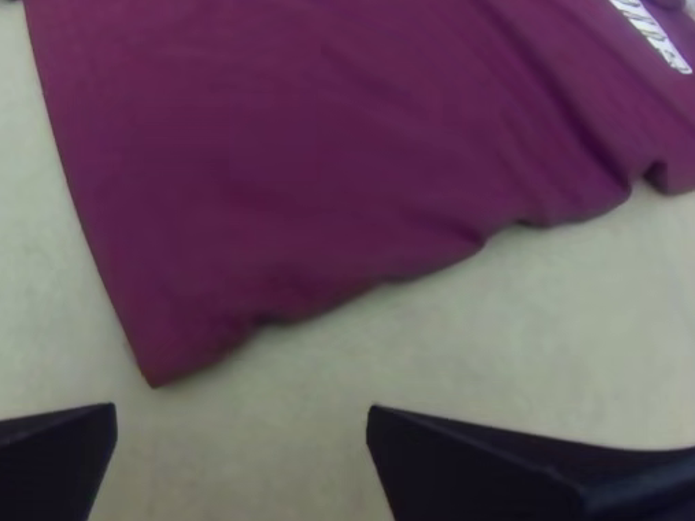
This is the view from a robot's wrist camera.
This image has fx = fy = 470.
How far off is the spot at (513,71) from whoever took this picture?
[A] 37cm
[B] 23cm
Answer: B
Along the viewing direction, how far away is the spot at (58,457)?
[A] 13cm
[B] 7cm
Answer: B
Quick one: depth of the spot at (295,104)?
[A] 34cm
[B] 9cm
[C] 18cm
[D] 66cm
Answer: C
